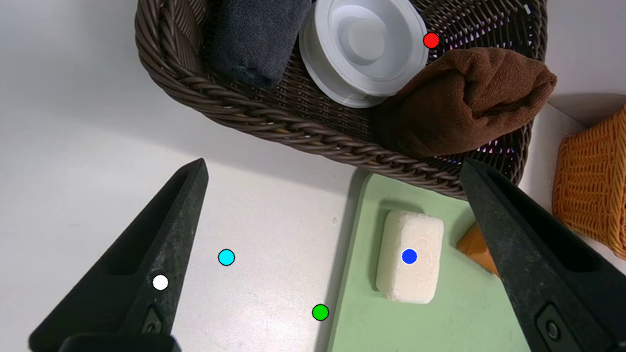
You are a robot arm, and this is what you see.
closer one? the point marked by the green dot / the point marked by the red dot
The point marked by the green dot

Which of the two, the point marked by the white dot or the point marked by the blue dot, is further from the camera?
The point marked by the blue dot

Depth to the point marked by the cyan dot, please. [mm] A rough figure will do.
270 millimetres

